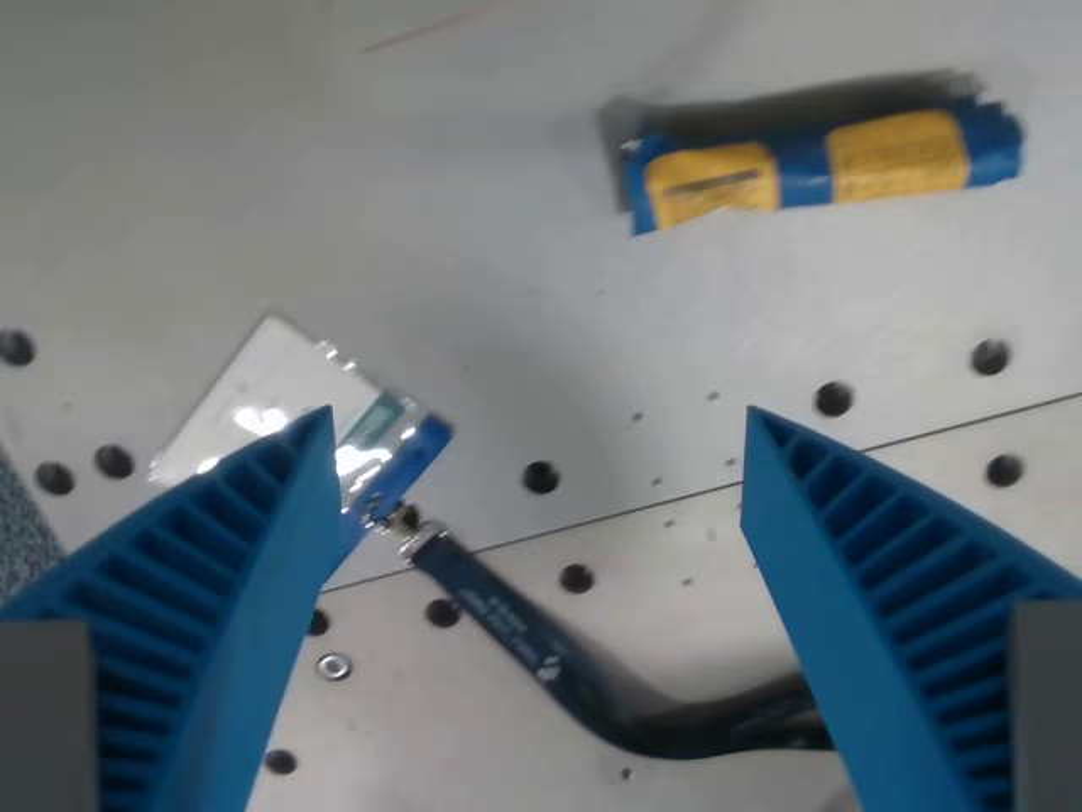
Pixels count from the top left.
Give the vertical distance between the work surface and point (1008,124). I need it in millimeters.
23
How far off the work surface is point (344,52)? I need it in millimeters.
0
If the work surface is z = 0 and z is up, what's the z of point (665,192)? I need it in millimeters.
28
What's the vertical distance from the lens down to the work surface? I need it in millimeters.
425
